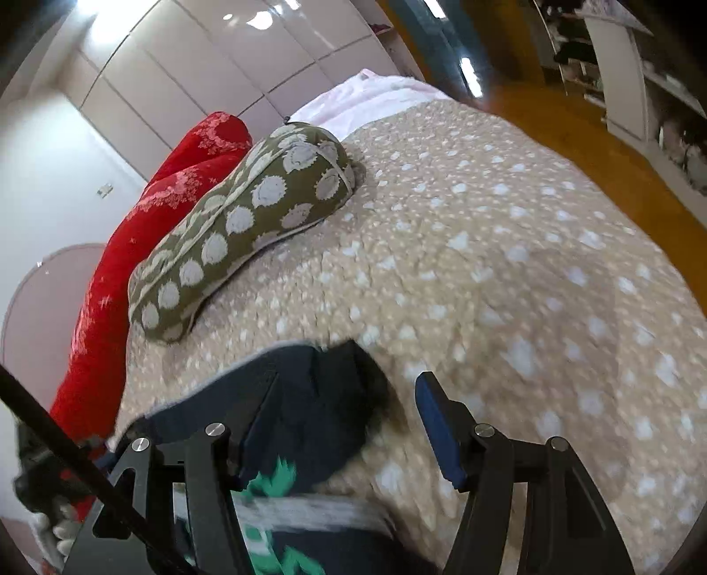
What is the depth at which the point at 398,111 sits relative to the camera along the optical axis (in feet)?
1.411

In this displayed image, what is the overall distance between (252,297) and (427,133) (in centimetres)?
29.9

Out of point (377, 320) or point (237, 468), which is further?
point (377, 320)

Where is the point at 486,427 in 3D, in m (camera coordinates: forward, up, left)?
(0.074, -0.040, -0.045)

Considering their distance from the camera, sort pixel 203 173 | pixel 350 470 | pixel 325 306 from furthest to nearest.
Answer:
pixel 203 173, pixel 325 306, pixel 350 470

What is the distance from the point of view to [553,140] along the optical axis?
86.6cm

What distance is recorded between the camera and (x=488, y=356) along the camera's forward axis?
0.126 m

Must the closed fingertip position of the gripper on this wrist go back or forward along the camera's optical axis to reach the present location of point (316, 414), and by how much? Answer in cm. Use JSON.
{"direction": "forward", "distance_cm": 2.5}

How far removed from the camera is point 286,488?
0.464ft

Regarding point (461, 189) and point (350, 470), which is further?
point (461, 189)

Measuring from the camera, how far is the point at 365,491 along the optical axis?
0.125 meters

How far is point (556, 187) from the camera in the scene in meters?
0.148

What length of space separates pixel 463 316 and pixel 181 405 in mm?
292

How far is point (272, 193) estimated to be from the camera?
25.8cm

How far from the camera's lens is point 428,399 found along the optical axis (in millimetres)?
99

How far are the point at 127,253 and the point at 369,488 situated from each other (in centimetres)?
72.4

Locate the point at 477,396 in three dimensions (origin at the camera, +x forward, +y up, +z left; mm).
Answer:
(119, -46, -65)

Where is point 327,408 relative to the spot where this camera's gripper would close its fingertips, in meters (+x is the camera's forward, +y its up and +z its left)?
(0.022, -0.025, 0.013)

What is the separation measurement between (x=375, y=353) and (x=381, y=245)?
0.096 meters

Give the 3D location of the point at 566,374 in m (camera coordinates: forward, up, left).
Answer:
(0.098, -0.034, -0.106)

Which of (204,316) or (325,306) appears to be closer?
(325,306)

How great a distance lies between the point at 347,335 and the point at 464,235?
0.365ft

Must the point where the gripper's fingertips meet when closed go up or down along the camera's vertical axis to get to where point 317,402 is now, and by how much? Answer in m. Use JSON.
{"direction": "down", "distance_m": 0.023}

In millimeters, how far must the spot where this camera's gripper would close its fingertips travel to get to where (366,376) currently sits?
33

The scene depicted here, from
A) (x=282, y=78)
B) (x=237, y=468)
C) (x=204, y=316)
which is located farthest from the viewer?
(x=282, y=78)

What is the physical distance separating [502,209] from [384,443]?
174 millimetres

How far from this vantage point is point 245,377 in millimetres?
220
